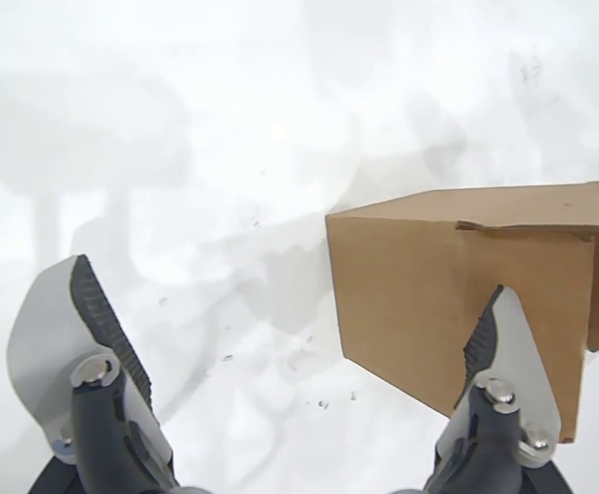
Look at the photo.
1. Does the photo show a carton? Reply YES or NO.
YES.
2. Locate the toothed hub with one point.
I can't spot any toothed hub.
3. Estimate, in the real 3D scene, the distance from pixel x=584, y=48 to pixel x=422, y=63.
Approx. 175 mm.
